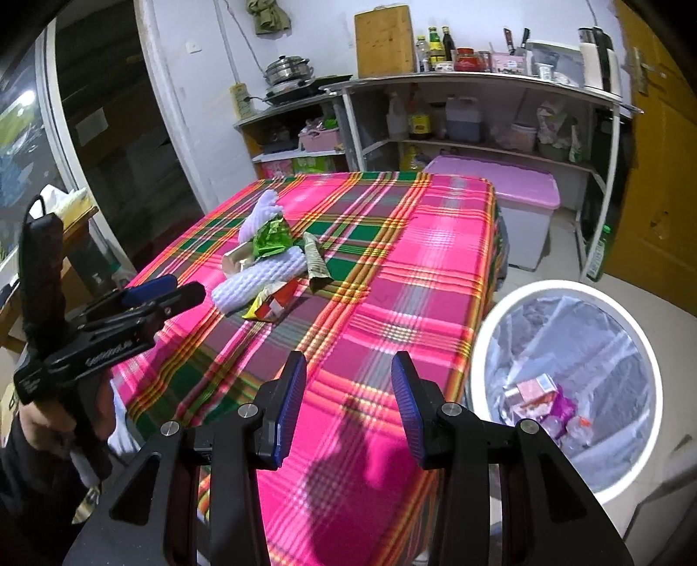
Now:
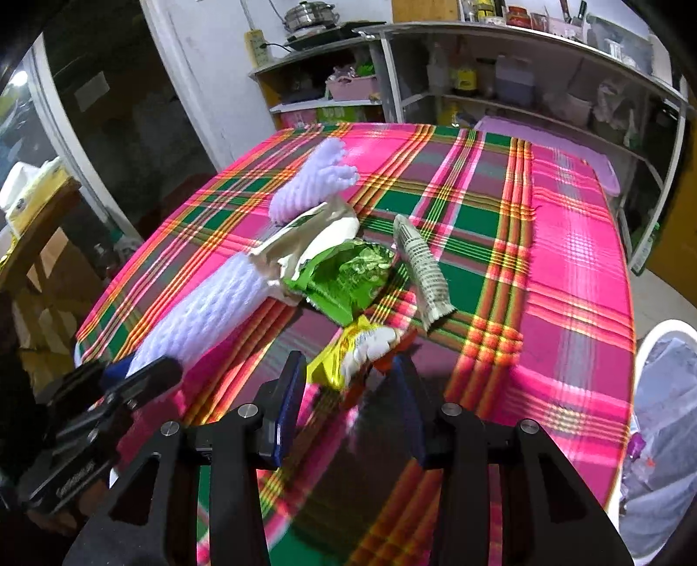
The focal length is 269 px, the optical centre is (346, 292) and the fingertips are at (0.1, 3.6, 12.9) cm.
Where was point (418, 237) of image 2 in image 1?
[312, 241]
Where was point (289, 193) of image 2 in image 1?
[248, 224]
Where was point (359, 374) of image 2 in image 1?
[266, 300]
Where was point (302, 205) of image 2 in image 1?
[254, 230]
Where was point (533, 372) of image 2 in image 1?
[375, 306]
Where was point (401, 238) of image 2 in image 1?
[304, 244]
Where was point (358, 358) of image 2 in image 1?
[266, 293]
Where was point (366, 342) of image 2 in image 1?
[271, 288]
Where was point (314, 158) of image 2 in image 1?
[259, 202]
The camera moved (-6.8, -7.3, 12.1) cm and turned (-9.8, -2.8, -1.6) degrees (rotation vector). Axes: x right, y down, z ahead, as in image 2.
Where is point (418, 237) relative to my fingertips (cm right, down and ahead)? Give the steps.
Same point in image 1: (312, 241)
Lens distortion: small
Without the rotation = (312, 241) rotated by (9.8, 2.8, 1.6) degrees = (326, 191)
Shift in x = 326 - 418 = -92 px
Pixels from centre = 326 - 346 = -20 px
Depth = (focal length · move right - pixels from centre · move ahead) / shift = (269 · (-6.8) - (-20) · 12.1) / (-92) = (-1829.2 - (-242)) / (-92) = -1587.2 / (-92) = 17.3 cm
Right of the camera ≈ 4.8 cm
Down from the camera ≈ -3.7 cm
Offset = (right, down, depth) - fingertips = (4.8, -3.7, 17.3) - (0.1, 3.6, 12.9) = (4.7, -7.3, 4.4) cm
Between the fingers? no
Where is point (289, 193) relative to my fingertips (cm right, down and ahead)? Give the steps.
Same point in image 1: (248, 224)
Lens distortion: too large to triangulate
Depth by eye ≈ 20.1 cm
Right of the camera ≈ -4.5 cm
Down from the camera ≈ -8.0 cm
Offset = (right, down, depth) - fingertips = (-4.5, -8.0, 20.1) - (0.1, 3.6, 12.9) = (-4.6, -11.6, 7.2) cm
Between the fingers? no
